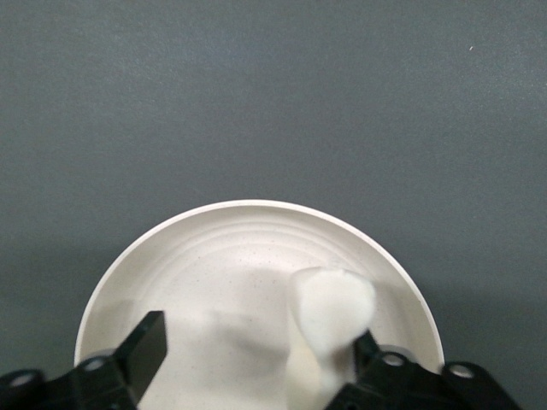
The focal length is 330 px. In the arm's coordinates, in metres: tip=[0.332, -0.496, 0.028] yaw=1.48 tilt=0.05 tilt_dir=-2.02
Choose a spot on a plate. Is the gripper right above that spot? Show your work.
Plate: pixel (214, 257)
Spot straight below the gripper: (261, 309)
Offset right in the picture ≈ -0.026 m
Offset up in the picture ≈ 0.033 m
Picture right, in the arm's axes = (cos(yaw), sin(yaw)) = (cos(1.48), sin(1.48)) = (0.091, 0.996)
Picture up, in the arm's axes = (-sin(yaw), cos(yaw)) = (-0.996, 0.091)
Move = offset right × picture right + offset up × picture up = -0.026 × (0.091, 0.996) + 0.033 × (-0.996, 0.091) = (-0.035, -0.023) m
New position = tip + move = (0.332, -0.496) + (-0.035, -0.023) = (0.297, -0.519) m
Length of the move = √((-0.035)² + (-0.023)²) = 0.042 m
Lined up (within 0.02 m)? 0.042 ≥ 0.02, so no
